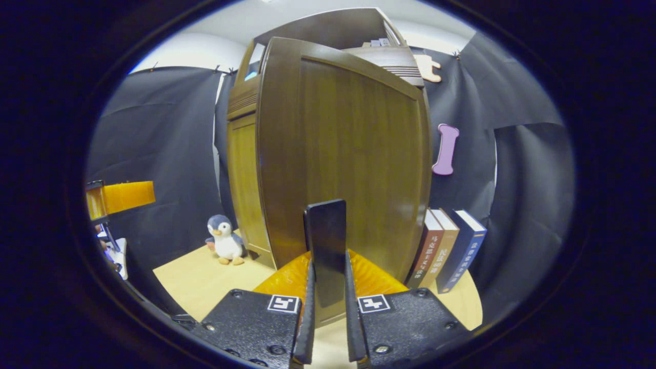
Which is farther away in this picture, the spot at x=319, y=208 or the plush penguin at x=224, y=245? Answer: The plush penguin at x=224, y=245, I'd say.
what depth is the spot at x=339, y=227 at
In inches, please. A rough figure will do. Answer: Roughly 5 in from the viewpoint.
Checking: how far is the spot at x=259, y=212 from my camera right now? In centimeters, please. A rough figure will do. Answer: Estimated at 45 cm.
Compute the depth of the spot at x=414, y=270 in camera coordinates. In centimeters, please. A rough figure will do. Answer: Around 35 cm.
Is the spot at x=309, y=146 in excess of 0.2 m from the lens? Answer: No.
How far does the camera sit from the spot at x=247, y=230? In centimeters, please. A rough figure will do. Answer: About 51 cm from the camera.
